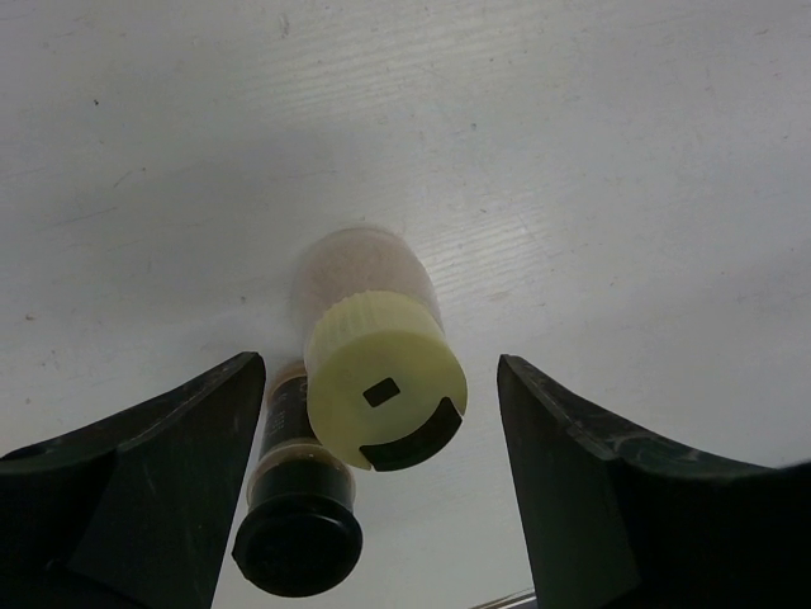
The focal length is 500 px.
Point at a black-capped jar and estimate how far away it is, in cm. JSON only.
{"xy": [298, 539], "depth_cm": 15.7}
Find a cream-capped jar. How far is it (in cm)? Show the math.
Location: (383, 381)
Edges: (304, 359), (445, 339)
Size in the image = sqrt((445 - 304)**2 + (359 - 339)**2) = 142 px
True size ~ 4.2 cm
Distance = focal length * true size / size in the image = 500 * 4.2 / 142 = 14.8 cm
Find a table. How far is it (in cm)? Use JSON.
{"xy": [608, 154], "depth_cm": 23.6}
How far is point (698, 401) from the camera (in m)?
0.294
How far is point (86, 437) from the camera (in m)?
0.084
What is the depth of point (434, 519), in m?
0.295
